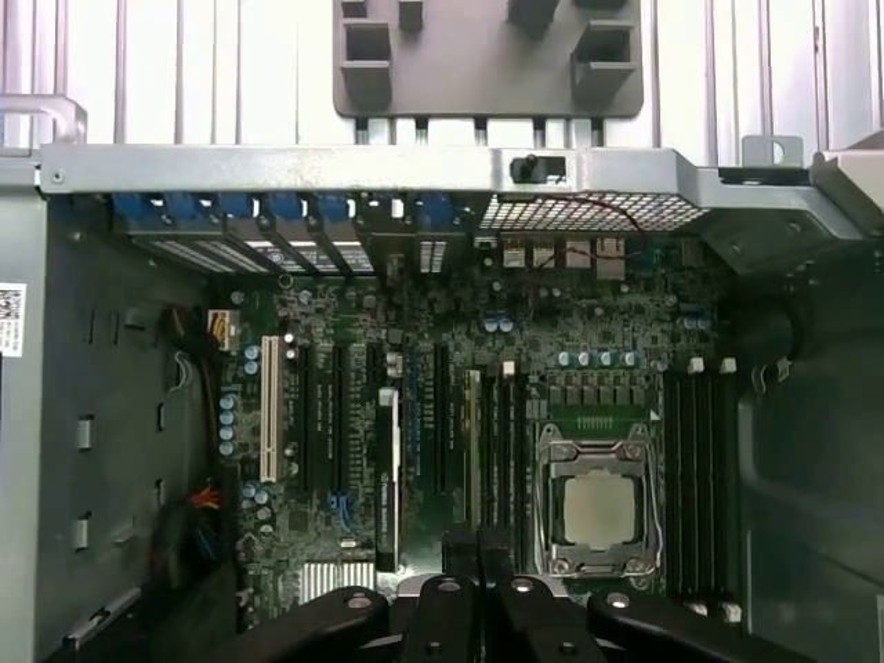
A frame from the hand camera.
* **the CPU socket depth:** 331 mm
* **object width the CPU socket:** 76 mm
